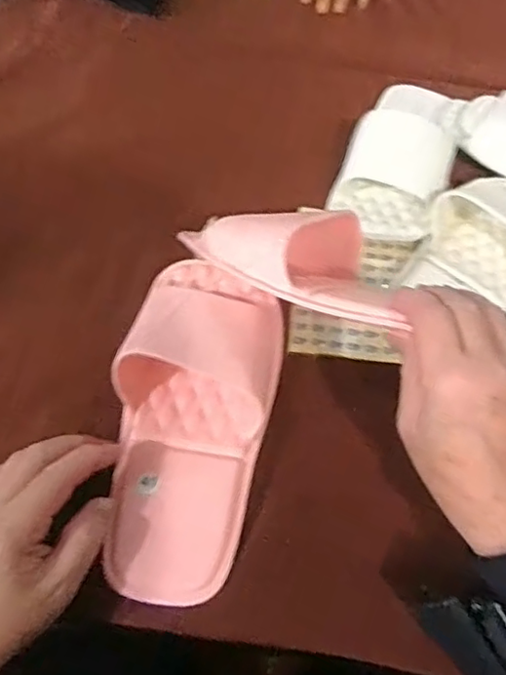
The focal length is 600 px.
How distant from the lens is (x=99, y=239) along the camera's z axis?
51.5 cm

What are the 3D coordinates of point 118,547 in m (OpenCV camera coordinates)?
(-0.080, 0.126, 0.359)

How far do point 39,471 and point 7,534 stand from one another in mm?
38

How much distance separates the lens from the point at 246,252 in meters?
0.400

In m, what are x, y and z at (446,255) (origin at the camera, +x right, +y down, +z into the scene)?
(0.161, -0.068, 0.499)

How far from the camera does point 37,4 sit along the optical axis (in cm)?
73.0

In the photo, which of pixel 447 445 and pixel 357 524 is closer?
pixel 447 445

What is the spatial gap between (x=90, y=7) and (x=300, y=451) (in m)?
0.601

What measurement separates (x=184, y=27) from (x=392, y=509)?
0.605 m

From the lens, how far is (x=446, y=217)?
54.4 centimetres

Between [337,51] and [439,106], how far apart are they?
16.7cm

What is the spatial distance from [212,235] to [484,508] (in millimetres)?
253

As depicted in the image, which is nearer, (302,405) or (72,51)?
(302,405)

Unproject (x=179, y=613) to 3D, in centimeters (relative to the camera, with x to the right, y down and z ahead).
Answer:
(-4.3, 16.3, 35.1)

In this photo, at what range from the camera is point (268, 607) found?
36.0cm

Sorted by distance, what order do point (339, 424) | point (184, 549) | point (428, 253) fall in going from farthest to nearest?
point (428, 253)
point (339, 424)
point (184, 549)

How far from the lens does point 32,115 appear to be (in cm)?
61.7

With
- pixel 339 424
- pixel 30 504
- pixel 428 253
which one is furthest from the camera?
pixel 428 253

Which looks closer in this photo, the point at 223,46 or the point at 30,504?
the point at 30,504

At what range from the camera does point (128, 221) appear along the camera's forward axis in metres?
0.527

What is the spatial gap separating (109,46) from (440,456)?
0.605 meters

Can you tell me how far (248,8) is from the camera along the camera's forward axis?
760mm

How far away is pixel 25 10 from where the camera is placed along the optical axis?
2.366 ft
